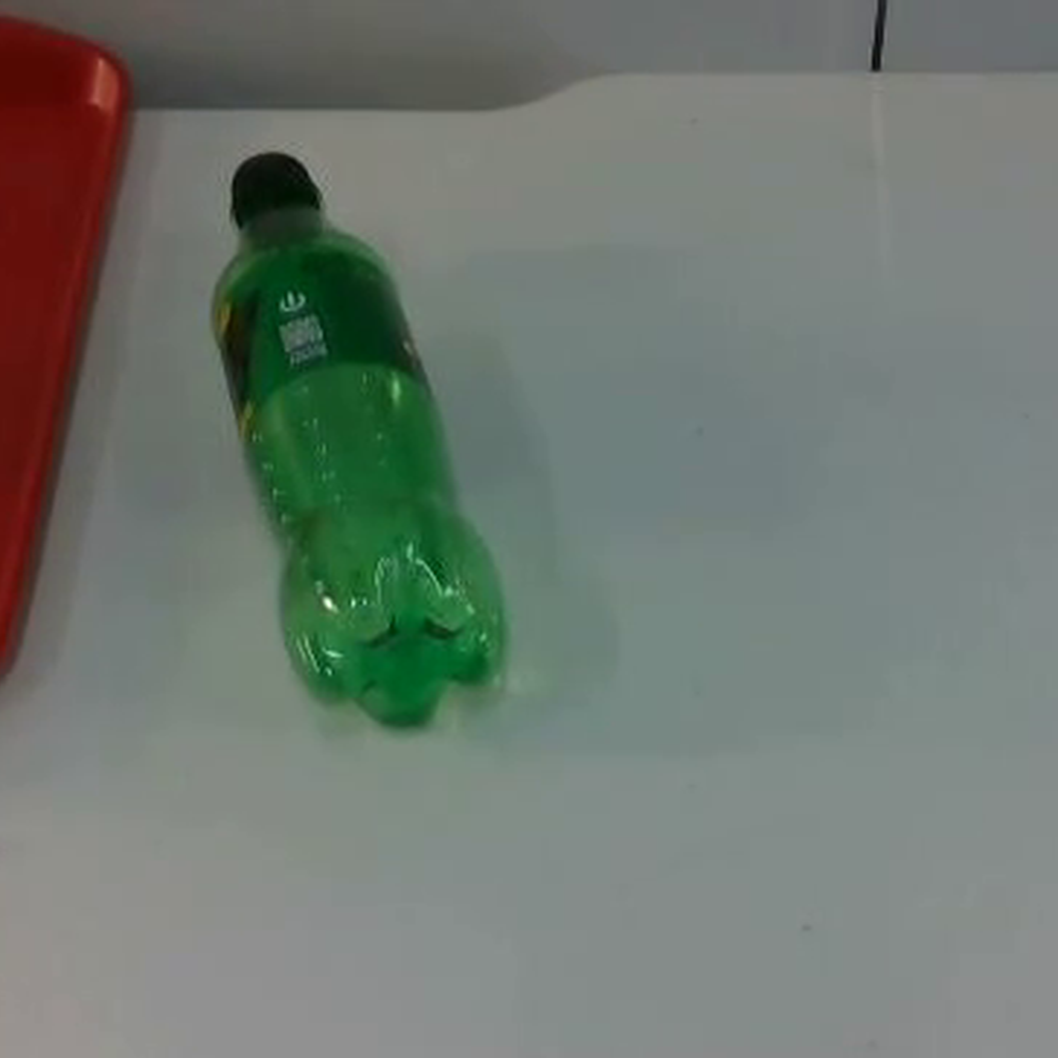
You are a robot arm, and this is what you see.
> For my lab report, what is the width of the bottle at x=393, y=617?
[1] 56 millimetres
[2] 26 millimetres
1
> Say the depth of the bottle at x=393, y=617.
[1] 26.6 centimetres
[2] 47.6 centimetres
2
